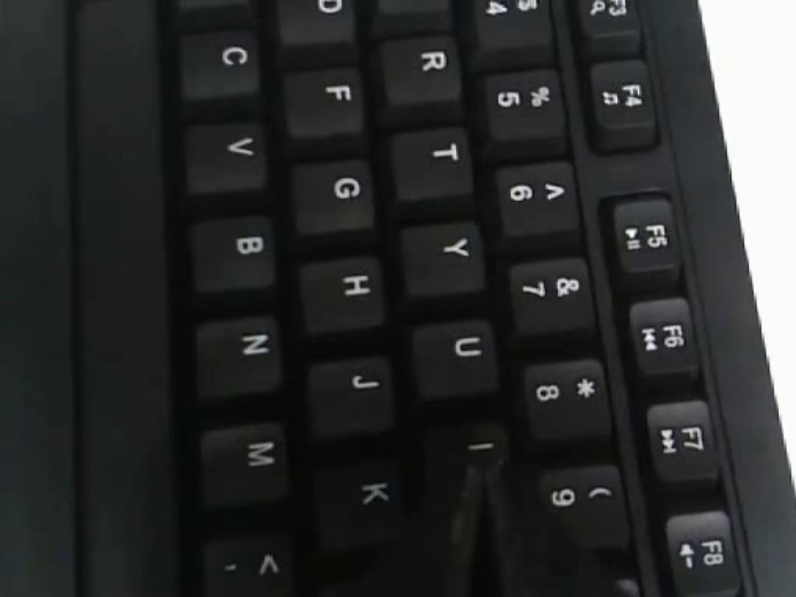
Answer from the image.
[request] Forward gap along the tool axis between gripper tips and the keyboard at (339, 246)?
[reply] 41 millimetres ahead.
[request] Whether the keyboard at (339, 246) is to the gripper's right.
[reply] Nope
